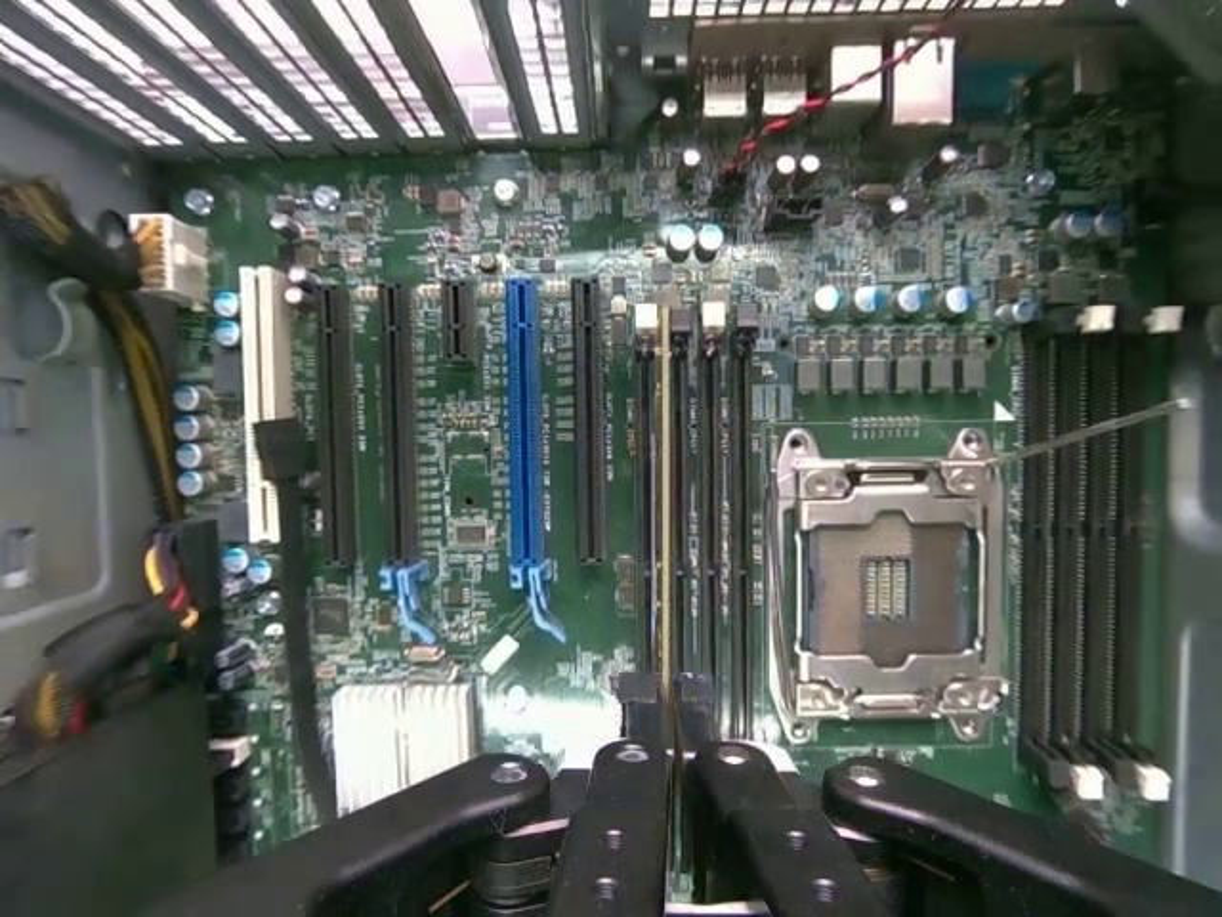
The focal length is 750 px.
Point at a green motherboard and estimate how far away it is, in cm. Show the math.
Location: (566, 362)
Edge pixels: (205, 473), (1163, 473)
Span in pixels = 1163 - 205 = 958 px
Real span ≈ 31.4 cm
Distance = focal length × real span / span in pixels = 750 × 31.4 / 958 = 24.6 cm
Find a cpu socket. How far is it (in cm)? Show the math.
Location: (884, 545)
Edge pixels: (885, 462), (887, 718)
Span in pixels = √((887 - 885)² + (718 - 462)²) = 256 px
Real span ≈ 8.3 cm
Distance = focal length × real span / span in pixels = 750 × 8.3 / 256 = 24.3 cm
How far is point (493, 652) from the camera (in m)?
0.248
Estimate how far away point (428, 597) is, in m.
0.249
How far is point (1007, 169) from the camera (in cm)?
23.9
